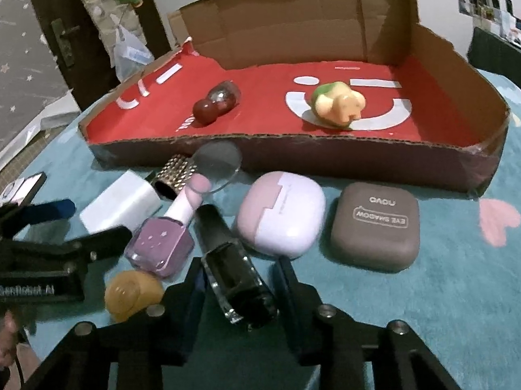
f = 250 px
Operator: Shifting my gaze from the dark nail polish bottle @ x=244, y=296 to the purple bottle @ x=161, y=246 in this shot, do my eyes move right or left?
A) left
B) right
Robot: A)
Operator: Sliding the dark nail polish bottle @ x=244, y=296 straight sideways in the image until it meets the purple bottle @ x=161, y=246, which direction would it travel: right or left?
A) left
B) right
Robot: A)
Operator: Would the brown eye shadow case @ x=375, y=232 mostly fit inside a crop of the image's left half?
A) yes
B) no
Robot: B)
